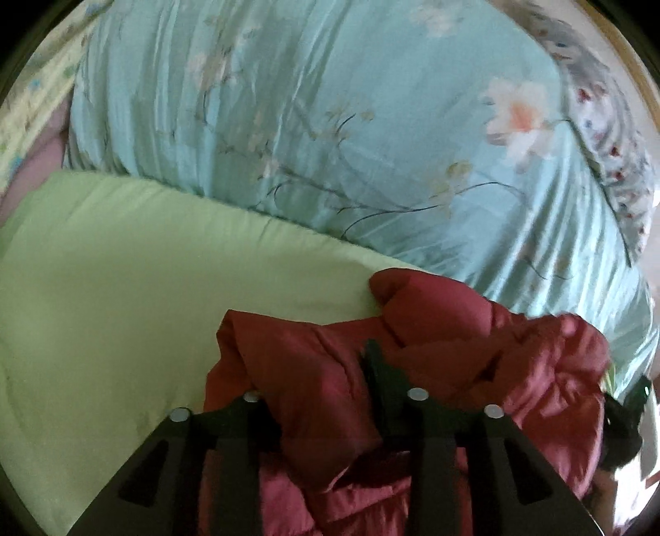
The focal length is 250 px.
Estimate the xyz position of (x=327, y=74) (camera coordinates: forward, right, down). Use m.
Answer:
(0.155, -0.005, -0.156)

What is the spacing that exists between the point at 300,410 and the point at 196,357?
0.427 feet

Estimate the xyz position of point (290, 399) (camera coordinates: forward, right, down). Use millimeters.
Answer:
(78, -14, 42)

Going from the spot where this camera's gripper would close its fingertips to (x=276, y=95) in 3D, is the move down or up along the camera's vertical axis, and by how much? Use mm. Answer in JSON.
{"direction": "up", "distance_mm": 180}

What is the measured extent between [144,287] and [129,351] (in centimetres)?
5.9

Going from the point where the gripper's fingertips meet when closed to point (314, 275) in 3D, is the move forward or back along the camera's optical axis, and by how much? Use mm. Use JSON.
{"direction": "forward", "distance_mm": 109}

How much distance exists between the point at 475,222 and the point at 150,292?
1.072ft

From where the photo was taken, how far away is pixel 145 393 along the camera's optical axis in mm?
132

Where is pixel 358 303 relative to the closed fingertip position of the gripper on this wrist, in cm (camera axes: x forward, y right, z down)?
(10.4, 2.3, -0.8)

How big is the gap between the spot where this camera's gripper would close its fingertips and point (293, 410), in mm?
57

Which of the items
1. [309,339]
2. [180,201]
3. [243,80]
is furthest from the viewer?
[180,201]

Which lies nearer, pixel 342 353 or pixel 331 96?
pixel 342 353

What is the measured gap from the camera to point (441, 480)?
43 millimetres

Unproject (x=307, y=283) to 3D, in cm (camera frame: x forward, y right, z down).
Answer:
(23.4, -2.4, 0.8)

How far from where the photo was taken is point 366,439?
6.8cm

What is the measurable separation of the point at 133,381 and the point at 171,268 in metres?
0.108

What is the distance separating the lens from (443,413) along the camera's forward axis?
0.226ft

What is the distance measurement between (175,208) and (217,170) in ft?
0.231

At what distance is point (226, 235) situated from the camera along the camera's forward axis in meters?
0.233

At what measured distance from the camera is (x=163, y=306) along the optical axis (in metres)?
0.178

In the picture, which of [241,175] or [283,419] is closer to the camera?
[283,419]

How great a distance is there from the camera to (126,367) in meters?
0.135

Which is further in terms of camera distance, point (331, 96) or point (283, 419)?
point (331, 96)

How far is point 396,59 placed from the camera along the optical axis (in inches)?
5.71

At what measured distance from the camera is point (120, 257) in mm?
182

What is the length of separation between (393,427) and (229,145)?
0.772ft

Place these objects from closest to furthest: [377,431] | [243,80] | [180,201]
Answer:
[377,431]
[243,80]
[180,201]
